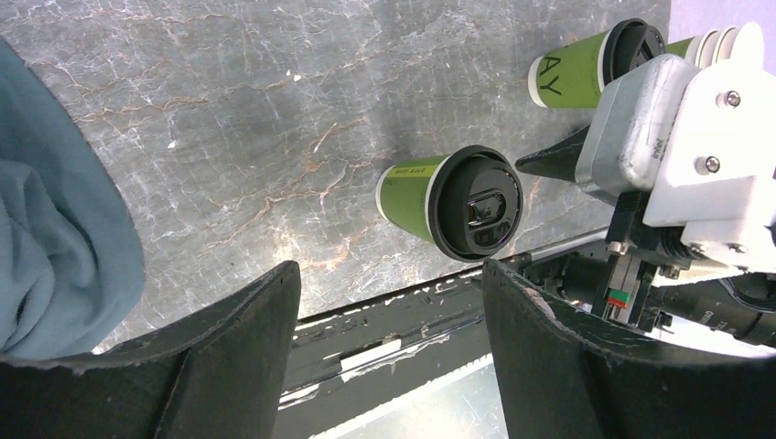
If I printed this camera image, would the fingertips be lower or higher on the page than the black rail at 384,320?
In the camera image, the fingertips appear higher than the black rail at 384,320.
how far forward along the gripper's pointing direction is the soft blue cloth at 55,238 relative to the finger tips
55 mm ahead.
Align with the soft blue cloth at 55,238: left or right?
Hmm, left.
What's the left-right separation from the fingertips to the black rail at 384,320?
Best guess: 7 mm left.
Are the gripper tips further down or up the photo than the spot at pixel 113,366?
In the photo, the gripper tips appear further up.
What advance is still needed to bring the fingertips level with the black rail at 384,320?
Roughly 100 mm ahead of the tips.
